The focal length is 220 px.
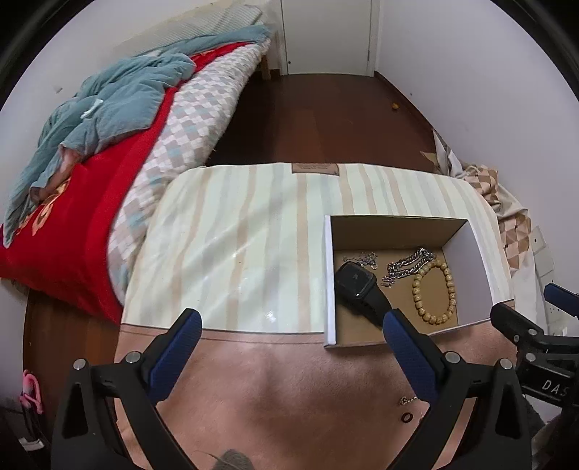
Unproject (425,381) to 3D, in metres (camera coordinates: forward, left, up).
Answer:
(0.060, -0.050, -0.051)

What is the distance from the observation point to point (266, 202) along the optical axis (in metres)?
0.304

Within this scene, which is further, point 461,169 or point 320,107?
point 320,107

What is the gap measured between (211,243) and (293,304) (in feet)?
0.435

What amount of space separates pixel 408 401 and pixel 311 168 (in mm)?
348

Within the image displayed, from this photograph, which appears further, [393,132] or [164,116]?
[393,132]

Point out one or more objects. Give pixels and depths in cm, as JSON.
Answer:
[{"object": "bed", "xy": [108, 188], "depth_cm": 28.5}, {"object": "striped cloth", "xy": [231, 235], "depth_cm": 28.2}, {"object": "table", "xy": [253, 379], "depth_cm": 19.9}]

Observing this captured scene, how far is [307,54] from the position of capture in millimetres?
1487

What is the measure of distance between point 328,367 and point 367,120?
1411mm

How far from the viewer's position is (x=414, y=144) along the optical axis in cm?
106.0

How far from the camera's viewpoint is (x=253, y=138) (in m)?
1.117

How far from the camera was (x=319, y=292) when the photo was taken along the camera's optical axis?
0.243 meters

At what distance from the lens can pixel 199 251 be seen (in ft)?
0.896

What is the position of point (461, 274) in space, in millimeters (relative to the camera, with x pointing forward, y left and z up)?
(212, -208, -36)

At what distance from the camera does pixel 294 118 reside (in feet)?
3.973

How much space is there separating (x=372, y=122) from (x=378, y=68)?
1070 mm

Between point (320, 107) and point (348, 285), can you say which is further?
point (320, 107)

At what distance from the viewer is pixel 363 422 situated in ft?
0.552
